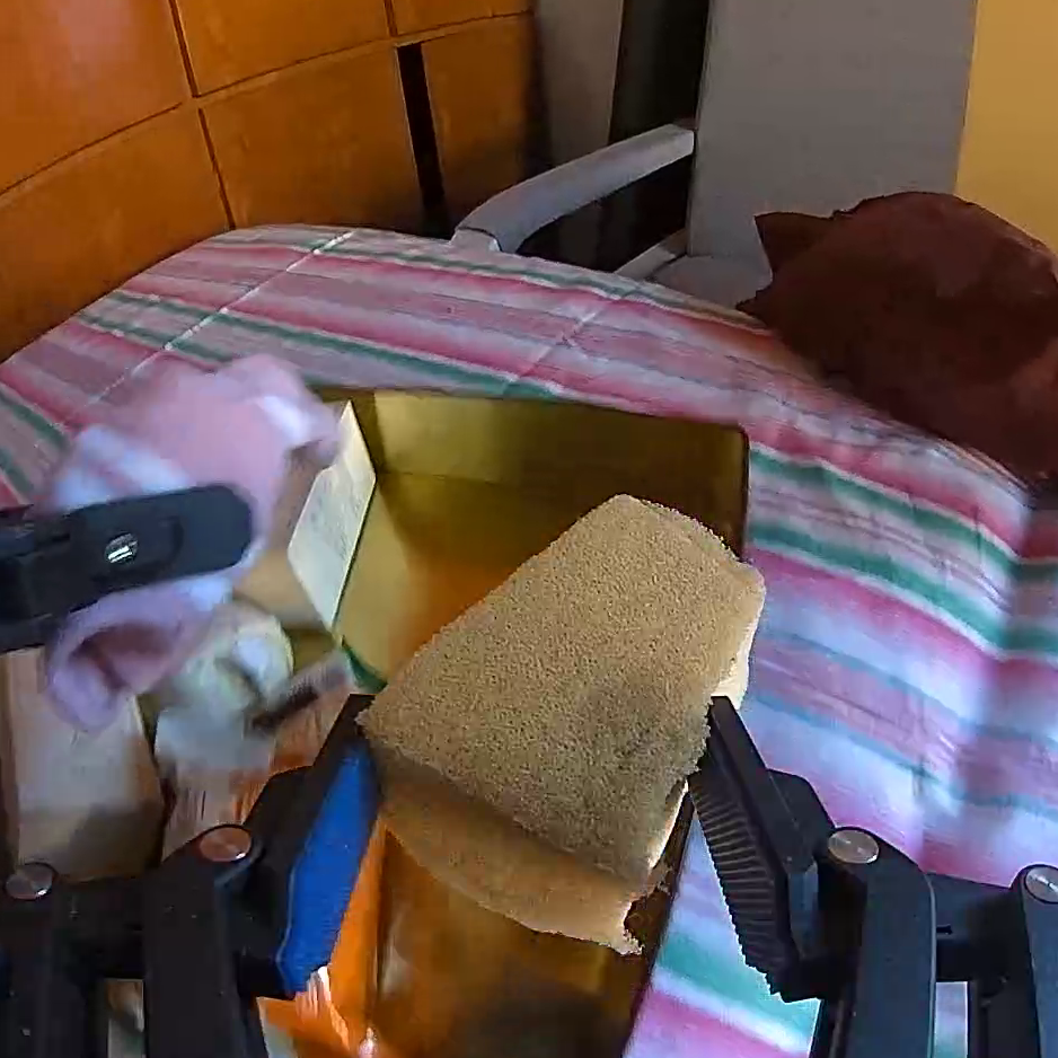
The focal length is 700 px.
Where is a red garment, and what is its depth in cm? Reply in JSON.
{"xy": [943, 315], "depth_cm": 29.1}
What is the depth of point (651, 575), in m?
0.128
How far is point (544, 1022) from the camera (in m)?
0.167
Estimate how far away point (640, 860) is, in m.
0.088
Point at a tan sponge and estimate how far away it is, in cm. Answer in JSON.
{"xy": [554, 712], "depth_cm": 10.4}
